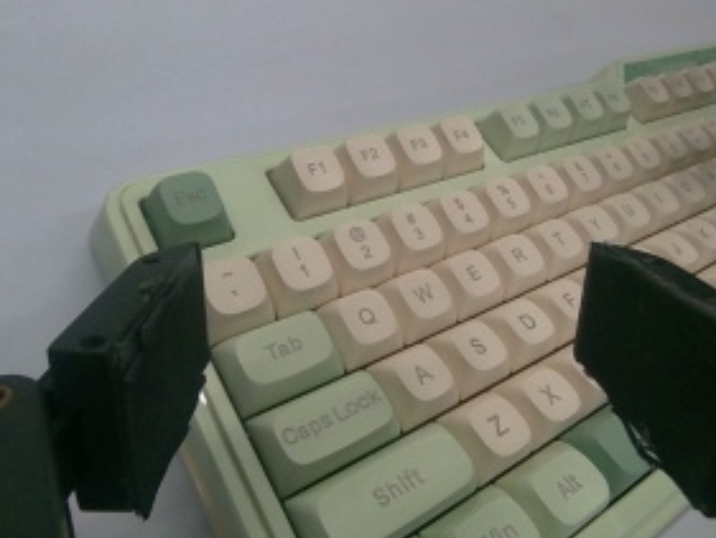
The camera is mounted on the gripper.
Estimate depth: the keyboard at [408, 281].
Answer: Maybe 14.9 cm.
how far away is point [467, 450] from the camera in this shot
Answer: 12.8 cm from the camera.
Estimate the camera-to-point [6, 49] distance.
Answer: Roughly 21.0 cm.
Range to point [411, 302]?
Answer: It's about 14.5 cm away.
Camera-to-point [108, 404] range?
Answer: 6.4 cm.
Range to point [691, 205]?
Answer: The depth is 21.0 cm.
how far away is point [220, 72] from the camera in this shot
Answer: Point [220, 72] sits about 23.6 cm away.
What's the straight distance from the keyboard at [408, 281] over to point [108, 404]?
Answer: Best guess: 9.6 cm.
